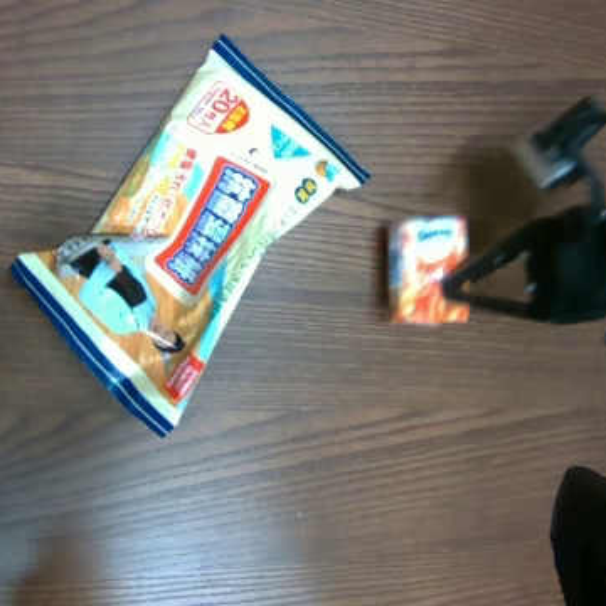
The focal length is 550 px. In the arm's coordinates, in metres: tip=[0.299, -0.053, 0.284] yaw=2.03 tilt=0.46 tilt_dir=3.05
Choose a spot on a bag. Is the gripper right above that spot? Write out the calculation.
Bag: pixel (187, 236)
Spot straight below the gripper: (152, 334)
Gap right in the picture ≈ 0.023 m
Gap up in the picture ≈ 0.061 m
Picture right, in the arm's axes = (cos(yaw), sin(yaw)) = (cos(2.03), sin(2.03)) = (-0.443, 0.896)
Picture up, in the arm's axes = (-sin(yaw), cos(yaw)) = (-0.896, -0.443)
Move = gap right · picture right + gap up · picture up = 0.023 · (-0.443, 0.896) + 0.061 · (-0.896, -0.443) = (-0.065, -0.006) m
Target = tip + move = (0.299, -0.053) + (-0.065, -0.006) = (0.234, -0.059) m
Distance to move = √((-0.065)² + (-0.006)²) = 0.065 m
Lined up (within 0.02 m)? 0.065 ≥ 0.02, so no
